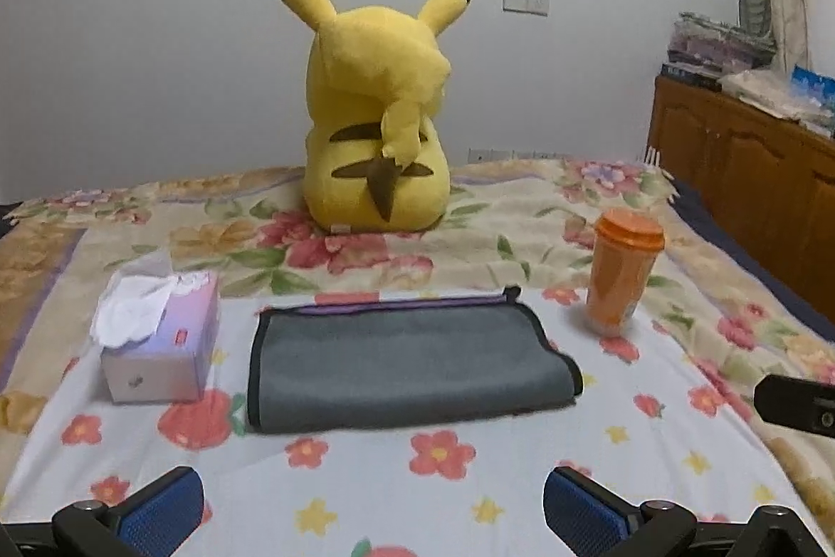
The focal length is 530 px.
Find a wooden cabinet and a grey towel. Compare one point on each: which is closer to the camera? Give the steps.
Wooden cabinet: pixel (800, 213), depth ≈ 113.3 cm
Grey towel: pixel (408, 366), depth ≈ 50.1 cm
Depths: 50.1 < 113.3
Closer to the camera: grey towel
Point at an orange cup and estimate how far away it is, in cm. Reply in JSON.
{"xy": [622, 280], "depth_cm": 53.3}
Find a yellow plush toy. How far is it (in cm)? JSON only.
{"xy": [380, 142], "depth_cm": 74.8}
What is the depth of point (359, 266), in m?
0.74
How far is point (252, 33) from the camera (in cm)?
145.4
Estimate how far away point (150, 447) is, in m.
0.41
